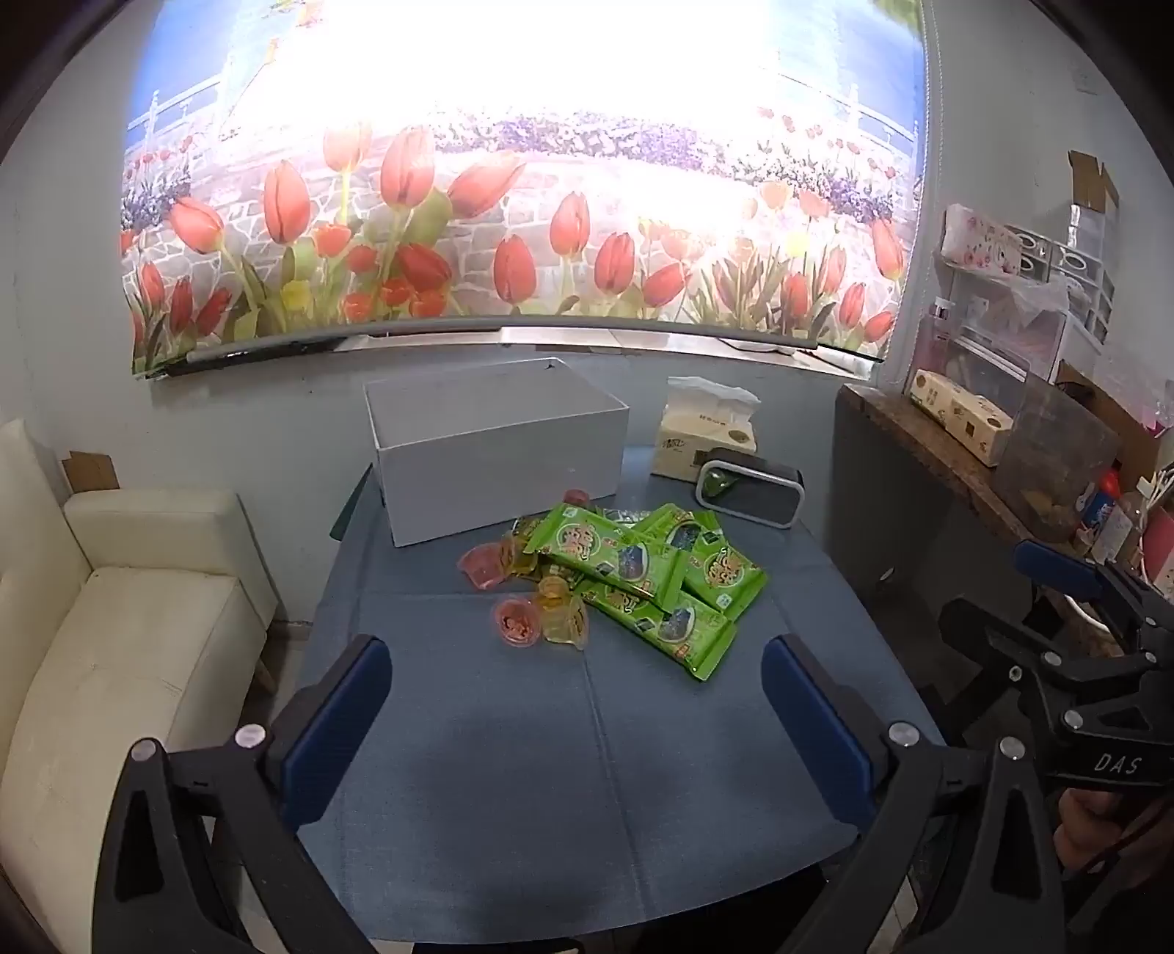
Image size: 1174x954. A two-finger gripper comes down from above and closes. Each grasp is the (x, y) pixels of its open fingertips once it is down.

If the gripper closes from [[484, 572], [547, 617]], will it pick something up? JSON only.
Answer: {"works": false, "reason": "finger_hits_object"}

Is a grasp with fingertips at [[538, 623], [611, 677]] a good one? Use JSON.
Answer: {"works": false, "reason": "finger_hits_object"}

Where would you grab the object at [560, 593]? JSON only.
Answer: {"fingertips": [[490, 623], [592, 630]]}

